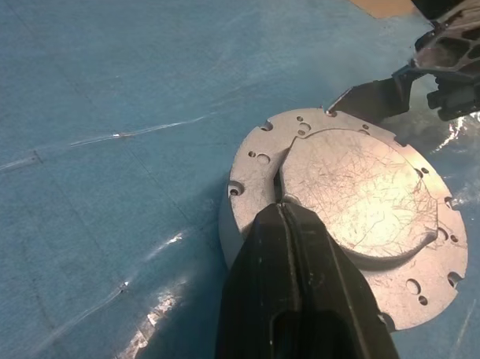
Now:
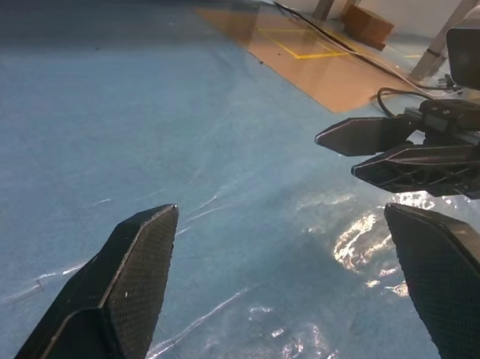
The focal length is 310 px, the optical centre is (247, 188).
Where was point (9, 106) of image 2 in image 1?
out of view
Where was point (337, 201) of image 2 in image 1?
hidden
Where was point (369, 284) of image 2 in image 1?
hidden
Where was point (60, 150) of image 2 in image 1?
[57, 20]
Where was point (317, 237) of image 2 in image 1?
hidden
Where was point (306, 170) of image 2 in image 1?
[346, 69]
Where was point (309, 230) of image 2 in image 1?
hidden
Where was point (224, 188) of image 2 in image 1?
[253, 77]
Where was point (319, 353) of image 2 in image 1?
hidden
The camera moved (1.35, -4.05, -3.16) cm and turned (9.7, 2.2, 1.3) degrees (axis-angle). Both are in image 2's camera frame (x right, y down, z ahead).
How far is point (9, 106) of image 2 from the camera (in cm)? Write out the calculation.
Same point in image 1: out of view, so can't triangulate
Depth by eye ≈ 24.8 cm
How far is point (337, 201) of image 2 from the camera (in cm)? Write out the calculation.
Same point in image 1: hidden, so can't triangulate
Depth by eye ≈ 29.3 cm
